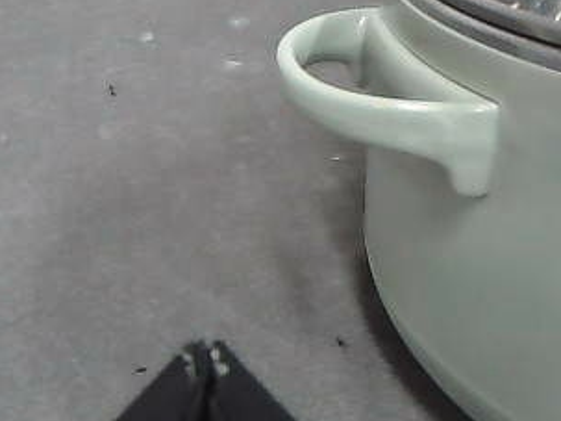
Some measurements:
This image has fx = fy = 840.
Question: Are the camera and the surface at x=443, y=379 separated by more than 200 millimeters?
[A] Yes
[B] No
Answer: [A]

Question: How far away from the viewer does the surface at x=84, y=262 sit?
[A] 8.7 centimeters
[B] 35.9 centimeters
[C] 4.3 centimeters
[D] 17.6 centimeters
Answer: [B]

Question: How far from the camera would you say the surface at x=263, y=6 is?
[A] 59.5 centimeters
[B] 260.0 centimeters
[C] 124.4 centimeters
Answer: [A]

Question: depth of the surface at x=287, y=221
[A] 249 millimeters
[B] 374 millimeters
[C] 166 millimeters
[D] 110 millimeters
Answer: [B]

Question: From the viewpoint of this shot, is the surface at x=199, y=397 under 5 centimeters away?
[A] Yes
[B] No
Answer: [B]

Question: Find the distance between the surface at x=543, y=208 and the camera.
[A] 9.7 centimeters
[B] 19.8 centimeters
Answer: [B]

